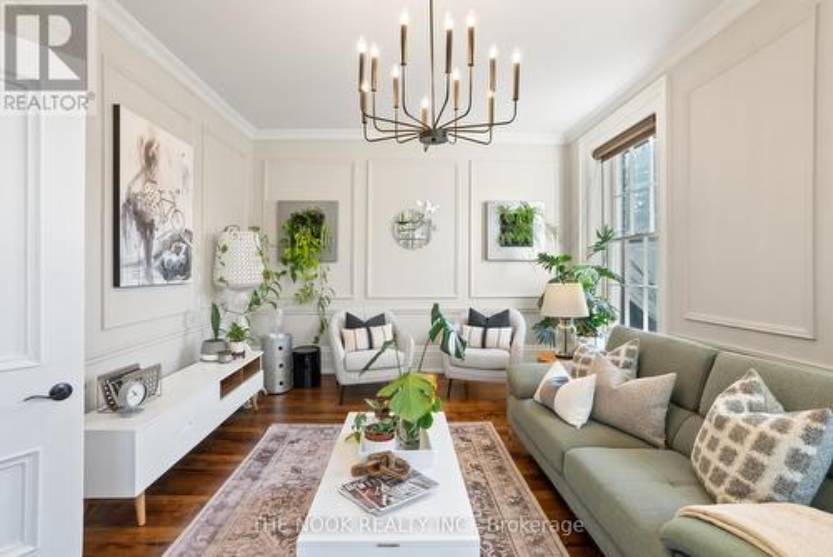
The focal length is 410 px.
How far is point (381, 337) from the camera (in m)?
4.21
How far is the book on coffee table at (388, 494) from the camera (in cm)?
161.5
